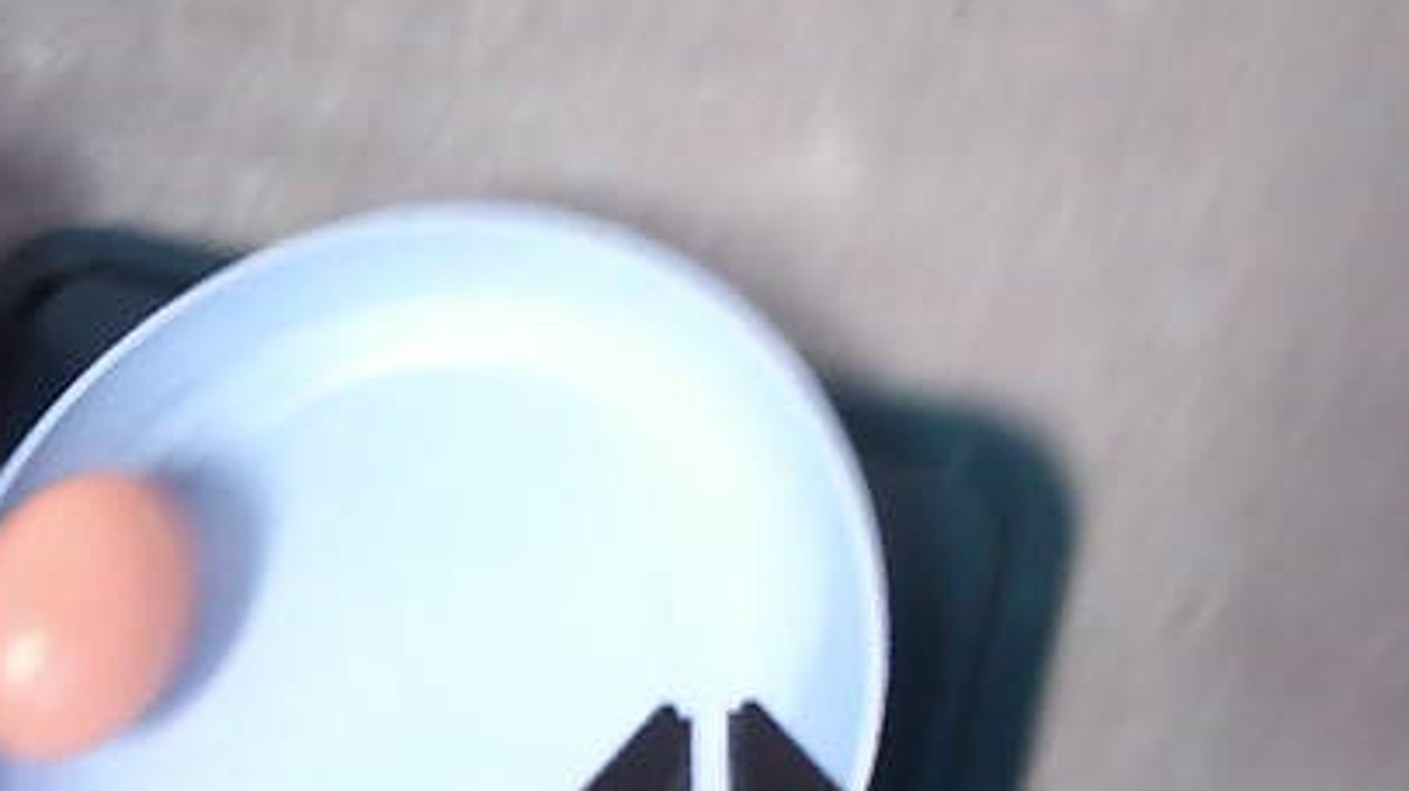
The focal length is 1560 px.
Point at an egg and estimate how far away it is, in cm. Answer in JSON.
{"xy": [74, 612], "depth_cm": 30.8}
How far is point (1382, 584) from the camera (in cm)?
32.6
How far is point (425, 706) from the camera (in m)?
0.331
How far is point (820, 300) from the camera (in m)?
0.366
